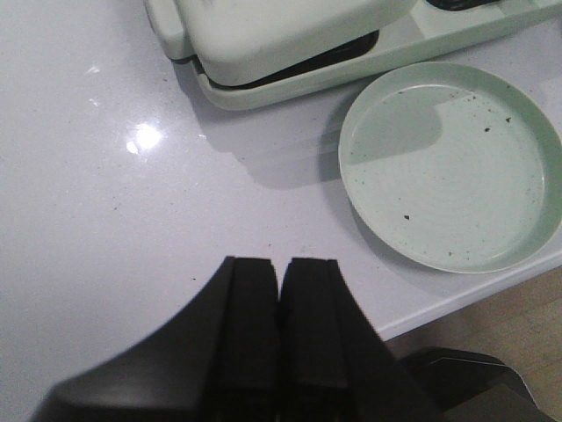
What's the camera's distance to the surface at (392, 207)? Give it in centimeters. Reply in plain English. The depth of the surface at (392, 207) is 34.8 cm.
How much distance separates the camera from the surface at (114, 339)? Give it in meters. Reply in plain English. The distance from the camera to the surface at (114, 339) is 0.312 m.
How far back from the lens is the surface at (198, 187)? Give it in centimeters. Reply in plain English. The distance between the lens and the surface at (198, 187) is 35.4 cm.
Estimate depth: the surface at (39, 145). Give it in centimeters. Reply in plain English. The surface at (39, 145) sits 36.1 cm from the camera.
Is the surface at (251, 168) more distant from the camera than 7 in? Yes.
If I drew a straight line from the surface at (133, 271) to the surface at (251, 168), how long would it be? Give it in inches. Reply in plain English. The estimated distance from the surface at (251, 168) to the surface at (133, 271) is 4.8 in.
